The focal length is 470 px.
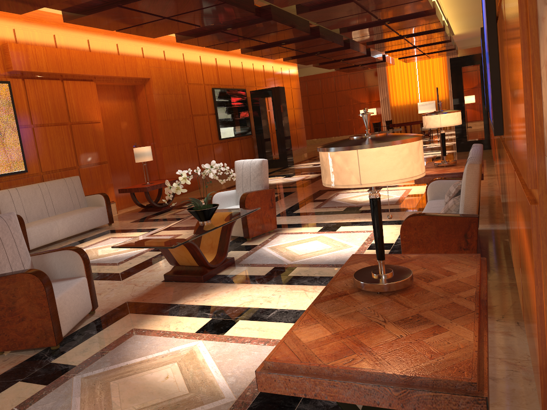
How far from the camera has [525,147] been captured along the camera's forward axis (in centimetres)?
151

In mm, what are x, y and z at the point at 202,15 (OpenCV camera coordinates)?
(-1166, -2786, 7737)

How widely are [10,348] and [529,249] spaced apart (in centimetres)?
338

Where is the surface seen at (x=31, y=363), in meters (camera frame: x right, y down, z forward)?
(-1.65, 1.21, 3.22)

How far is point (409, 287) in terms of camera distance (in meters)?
2.10

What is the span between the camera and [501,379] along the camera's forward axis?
2357mm

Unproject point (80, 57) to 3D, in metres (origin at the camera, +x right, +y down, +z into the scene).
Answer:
(-3.54, -2.35, 8.67)

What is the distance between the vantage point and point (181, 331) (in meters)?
3.43

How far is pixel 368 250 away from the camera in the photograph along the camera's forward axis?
4825 millimetres

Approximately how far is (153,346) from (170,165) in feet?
26.3

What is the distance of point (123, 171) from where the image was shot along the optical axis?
33.7 feet

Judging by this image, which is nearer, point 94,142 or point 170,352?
point 170,352

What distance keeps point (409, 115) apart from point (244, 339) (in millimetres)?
22658

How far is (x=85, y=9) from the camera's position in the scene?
6.85 metres

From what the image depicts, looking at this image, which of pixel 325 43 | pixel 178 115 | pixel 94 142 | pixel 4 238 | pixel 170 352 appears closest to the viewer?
pixel 170 352

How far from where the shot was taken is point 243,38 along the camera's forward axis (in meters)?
10.1

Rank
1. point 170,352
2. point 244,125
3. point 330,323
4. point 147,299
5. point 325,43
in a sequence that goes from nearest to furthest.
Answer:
1. point 330,323
2. point 170,352
3. point 147,299
4. point 325,43
5. point 244,125

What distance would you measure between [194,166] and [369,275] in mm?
10027

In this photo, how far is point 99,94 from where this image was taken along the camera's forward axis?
384 inches

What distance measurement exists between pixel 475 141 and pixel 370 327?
12.0 metres

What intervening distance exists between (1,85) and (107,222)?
8.90 feet

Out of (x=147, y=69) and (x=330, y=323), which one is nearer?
(x=330, y=323)

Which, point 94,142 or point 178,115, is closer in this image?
point 94,142
